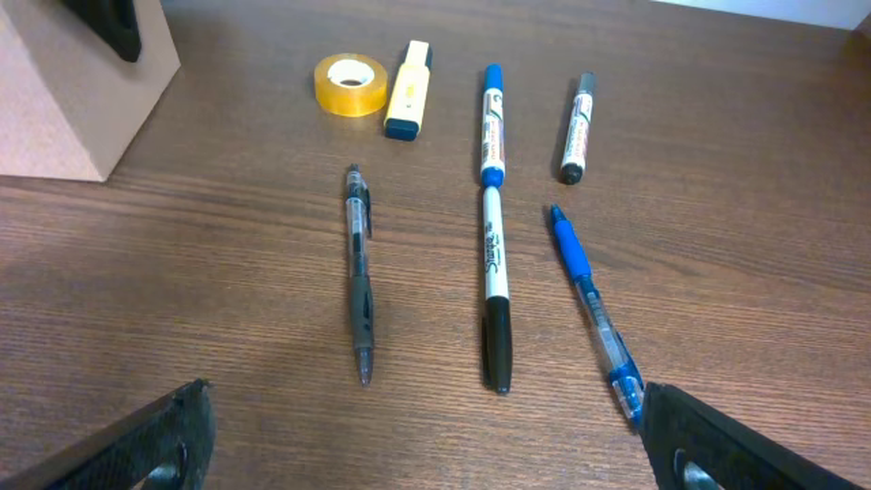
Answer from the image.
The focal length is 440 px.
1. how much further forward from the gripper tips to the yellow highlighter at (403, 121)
24.7cm
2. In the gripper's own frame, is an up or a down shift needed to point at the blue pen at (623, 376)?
down
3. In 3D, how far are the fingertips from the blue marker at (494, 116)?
26.8cm
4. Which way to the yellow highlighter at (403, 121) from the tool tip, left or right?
left
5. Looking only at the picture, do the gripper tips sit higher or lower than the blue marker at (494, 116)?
lower
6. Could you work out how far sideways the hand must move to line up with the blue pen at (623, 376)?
right: 9.5cm
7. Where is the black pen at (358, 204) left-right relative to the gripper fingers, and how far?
left: 4.5cm
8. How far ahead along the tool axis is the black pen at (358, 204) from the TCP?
18.1cm
